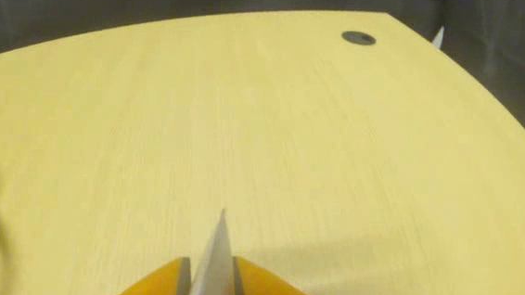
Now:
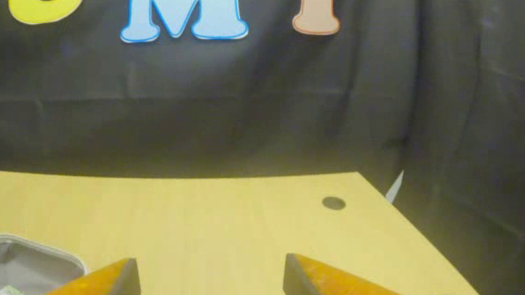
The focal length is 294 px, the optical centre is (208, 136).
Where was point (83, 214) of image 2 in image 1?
[26, 83]
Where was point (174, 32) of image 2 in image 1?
out of view
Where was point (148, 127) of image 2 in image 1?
out of view
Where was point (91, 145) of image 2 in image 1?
[56, 17]
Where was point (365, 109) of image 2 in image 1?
out of view
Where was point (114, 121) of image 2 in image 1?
out of view
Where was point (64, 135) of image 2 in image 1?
[27, 15]
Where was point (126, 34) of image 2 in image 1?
out of view
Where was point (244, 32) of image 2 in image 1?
out of view
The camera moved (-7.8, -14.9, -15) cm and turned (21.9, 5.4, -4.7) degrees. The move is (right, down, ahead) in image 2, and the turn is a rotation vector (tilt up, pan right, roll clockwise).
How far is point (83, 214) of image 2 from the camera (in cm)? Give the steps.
Same point in image 1: (26, 83)
Lens distortion: too large to triangulate
Depth ~ 53.3 cm
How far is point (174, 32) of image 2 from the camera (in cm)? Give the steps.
Same point in image 1: out of view, so can't triangulate
Depth ~ 69.5 cm
